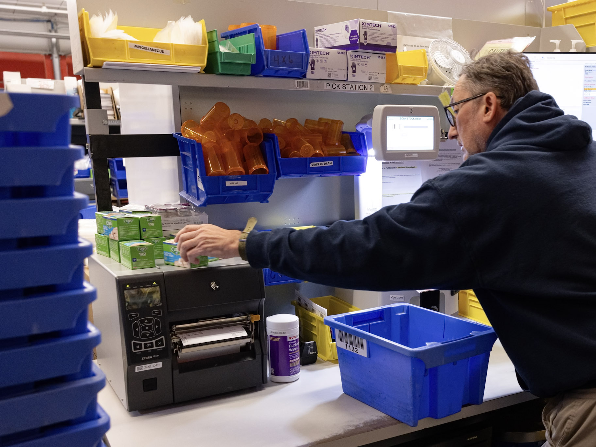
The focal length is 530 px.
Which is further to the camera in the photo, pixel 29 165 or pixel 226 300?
pixel 226 300

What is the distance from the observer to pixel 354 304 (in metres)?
2.24

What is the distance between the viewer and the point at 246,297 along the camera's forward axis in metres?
1.70

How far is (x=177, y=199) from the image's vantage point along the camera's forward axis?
7.19ft

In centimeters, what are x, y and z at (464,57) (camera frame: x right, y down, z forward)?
(77, -77, 244)

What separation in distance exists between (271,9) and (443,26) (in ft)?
3.01

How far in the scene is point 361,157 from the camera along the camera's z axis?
2.16 m

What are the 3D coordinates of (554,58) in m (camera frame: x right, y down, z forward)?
(1.19, -0.76, 2.42)

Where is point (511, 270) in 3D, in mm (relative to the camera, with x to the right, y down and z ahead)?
(512, 113, 1259)

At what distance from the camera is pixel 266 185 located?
77.2 inches

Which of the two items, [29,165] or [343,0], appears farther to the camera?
[343,0]

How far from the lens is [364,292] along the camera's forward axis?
7.08 ft

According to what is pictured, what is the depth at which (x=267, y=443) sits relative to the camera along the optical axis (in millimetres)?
1428

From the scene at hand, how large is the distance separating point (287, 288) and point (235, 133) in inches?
28.8

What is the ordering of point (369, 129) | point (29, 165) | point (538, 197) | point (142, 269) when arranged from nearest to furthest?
1. point (29, 165)
2. point (538, 197)
3. point (142, 269)
4. point (369, 129)

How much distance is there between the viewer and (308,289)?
239 centimetres

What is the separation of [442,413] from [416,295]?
67 centimetres

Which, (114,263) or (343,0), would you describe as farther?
(343,0)

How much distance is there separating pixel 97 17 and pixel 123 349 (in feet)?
3.40

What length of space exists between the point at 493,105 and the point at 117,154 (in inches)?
50.5

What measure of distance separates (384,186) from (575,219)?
997mm

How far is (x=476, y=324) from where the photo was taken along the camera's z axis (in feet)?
5.64

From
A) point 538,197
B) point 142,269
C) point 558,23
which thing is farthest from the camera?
point 558,23
